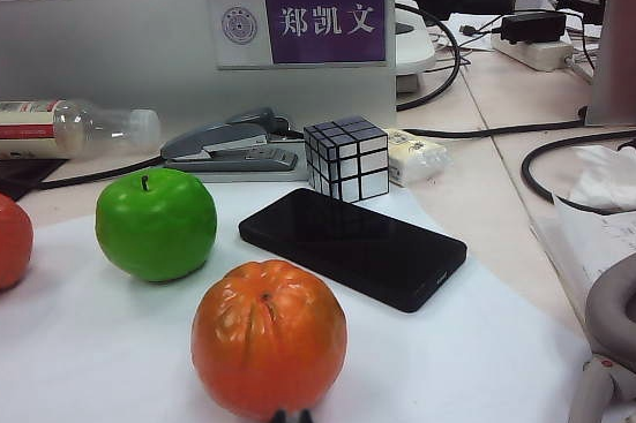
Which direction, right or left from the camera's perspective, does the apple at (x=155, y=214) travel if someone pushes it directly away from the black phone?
left
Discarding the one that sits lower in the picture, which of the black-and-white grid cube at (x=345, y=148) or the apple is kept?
the black-and-white grid cube
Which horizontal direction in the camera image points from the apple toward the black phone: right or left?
right
